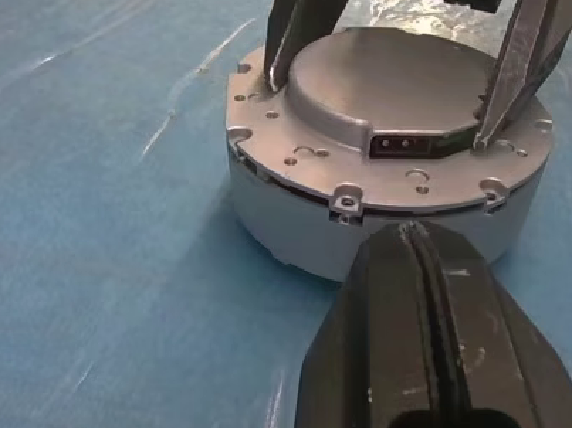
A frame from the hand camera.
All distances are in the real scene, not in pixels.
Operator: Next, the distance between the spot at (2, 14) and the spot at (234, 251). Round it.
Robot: Approx. 20 cm.
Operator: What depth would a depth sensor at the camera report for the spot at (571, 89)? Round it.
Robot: Approx. 24 cm.
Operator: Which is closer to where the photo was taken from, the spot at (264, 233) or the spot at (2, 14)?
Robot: The spot at (264, 233).
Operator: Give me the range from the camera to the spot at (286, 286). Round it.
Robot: Approx. 16 cm.
